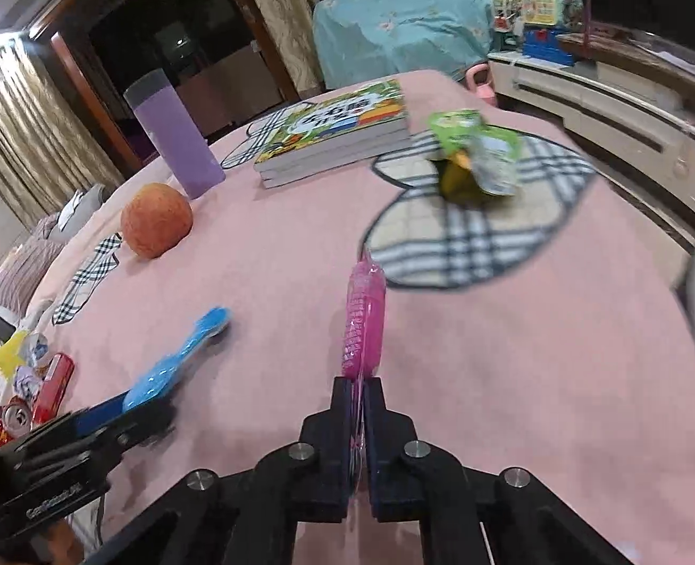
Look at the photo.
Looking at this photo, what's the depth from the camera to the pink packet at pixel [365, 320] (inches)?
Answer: approx. 5.5 in
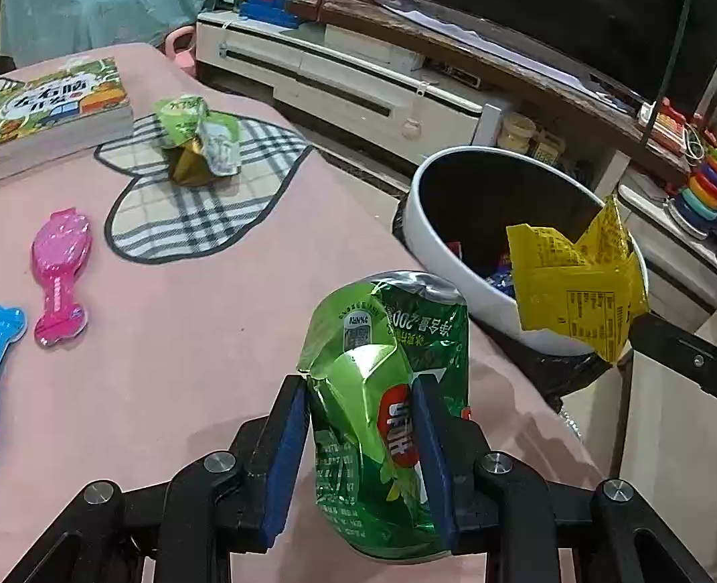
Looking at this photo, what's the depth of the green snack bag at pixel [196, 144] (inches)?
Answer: approx. 10.1 in
